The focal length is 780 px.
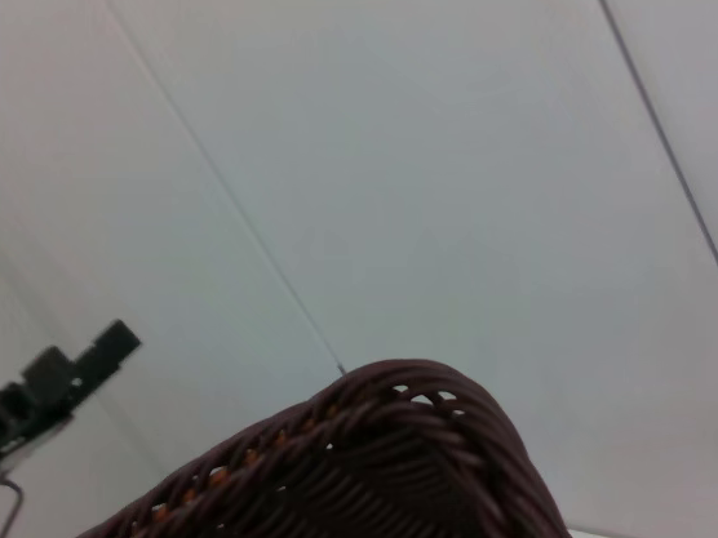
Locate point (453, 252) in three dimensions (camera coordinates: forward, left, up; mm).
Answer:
(507, -62, 11)

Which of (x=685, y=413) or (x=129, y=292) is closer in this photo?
(x=685, y=413)

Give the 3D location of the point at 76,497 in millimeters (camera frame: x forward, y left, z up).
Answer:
(1072, 381, -310)

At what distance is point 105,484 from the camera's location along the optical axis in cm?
109.8

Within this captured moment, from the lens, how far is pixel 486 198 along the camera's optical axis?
1.522 ft

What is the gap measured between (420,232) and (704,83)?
0.211 metres

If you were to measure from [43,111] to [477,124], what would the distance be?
48.7 cm

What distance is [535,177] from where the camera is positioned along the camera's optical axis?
1.424 feet

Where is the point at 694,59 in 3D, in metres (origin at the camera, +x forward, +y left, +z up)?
(0.347, -0.148, 0.092)

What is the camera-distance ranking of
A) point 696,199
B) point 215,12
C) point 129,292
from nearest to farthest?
point 696,199
point 215,12
point 129,292

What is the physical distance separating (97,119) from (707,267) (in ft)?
1.721

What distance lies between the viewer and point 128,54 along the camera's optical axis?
62.0 cm

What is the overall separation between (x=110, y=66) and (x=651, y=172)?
445 millimetres

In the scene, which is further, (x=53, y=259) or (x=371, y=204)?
(x=53, y=259)

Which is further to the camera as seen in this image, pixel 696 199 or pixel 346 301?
pixel 346 301

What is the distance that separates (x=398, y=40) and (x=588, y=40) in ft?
0.369

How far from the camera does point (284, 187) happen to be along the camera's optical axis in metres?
0.584

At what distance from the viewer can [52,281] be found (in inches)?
38.50

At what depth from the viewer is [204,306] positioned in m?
0.768

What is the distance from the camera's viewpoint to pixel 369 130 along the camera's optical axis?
49.4 centimetres

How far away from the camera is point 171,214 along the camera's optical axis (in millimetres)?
710

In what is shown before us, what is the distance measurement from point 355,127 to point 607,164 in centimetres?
16.7

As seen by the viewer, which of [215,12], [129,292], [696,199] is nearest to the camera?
[696,199]
